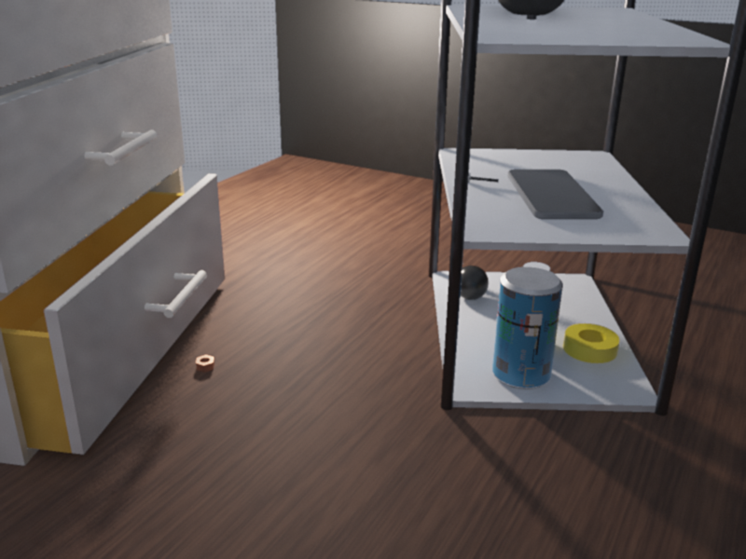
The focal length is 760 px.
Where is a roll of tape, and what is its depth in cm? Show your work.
Location: (591, 343)
Endpoints: (564, 338), (617, 347)
Span in the image = √((617 - 564)² + (347 - 338)²) = 54 px
Real span ≈ 6.1 cm
Distance = focal length · real span / span in the image = 760 · 6.1 / 54 = 85.9 cm
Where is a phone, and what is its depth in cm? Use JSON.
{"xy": [554, 195], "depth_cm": 83.6}
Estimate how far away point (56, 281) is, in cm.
99.1
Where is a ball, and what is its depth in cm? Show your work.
Location: (474, 282)
Endpoints: (474, 299), (476, 265)
Span in the image = √((476 - 474)² + (299 - 265)²) = 34 px
Real span ≈ 4.5 cm
Distance = focal length · real span / span in the image = 760 · 4.5 / 34 = 100.6 cm
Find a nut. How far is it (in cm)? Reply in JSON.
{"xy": [205, 363], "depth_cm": 87.1}
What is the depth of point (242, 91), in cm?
346.1
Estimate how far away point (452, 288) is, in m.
0.749
